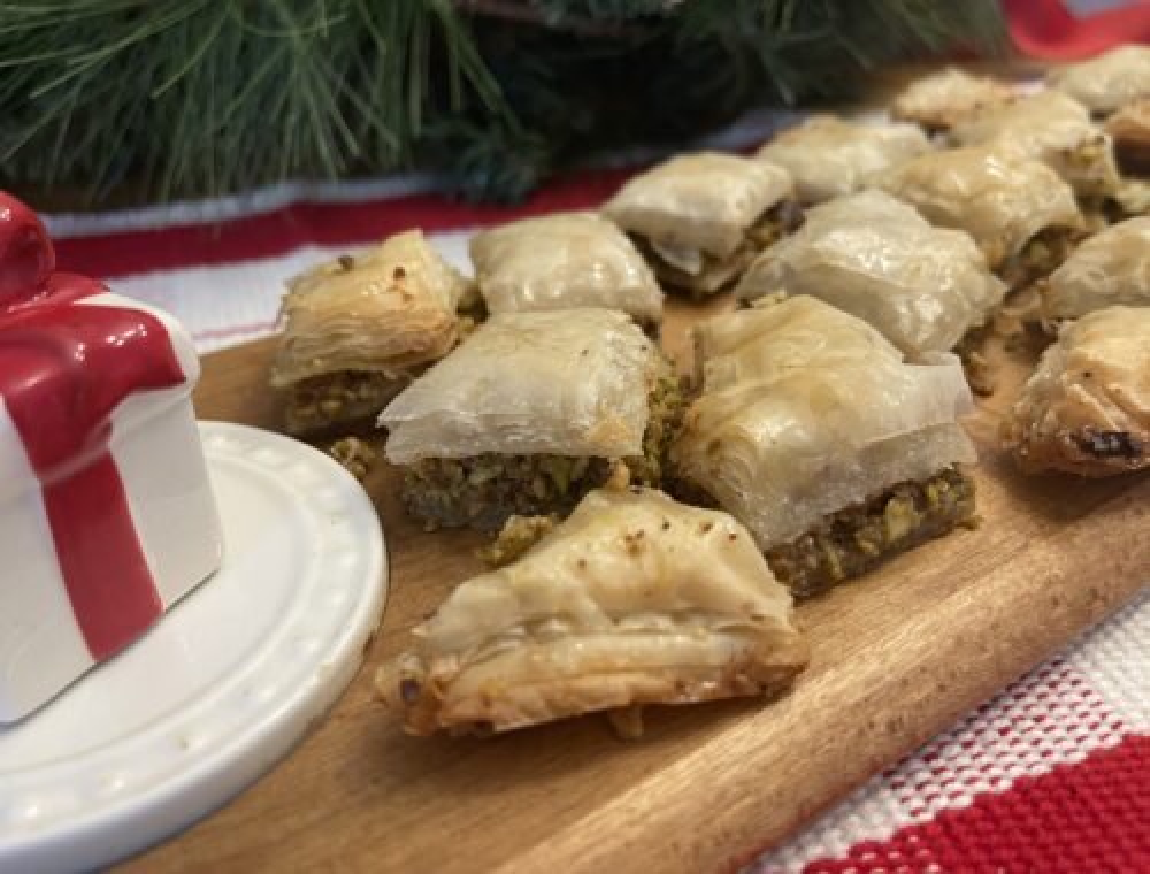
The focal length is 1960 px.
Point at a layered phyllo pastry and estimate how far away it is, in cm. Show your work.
Location: (601, 626)
Opposite edges: (376, 681), (780, 585)
Apparent size = √((780 - 376)² + (681 - 585)²) = 415 px
Real size ≈ 5.2 cm
Distance from the camera = focal length × real size / apparent size = 1960 × 5.2 / 415 = 24.6 cm
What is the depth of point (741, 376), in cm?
29.0
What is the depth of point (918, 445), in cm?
27.7
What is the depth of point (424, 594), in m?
0.28
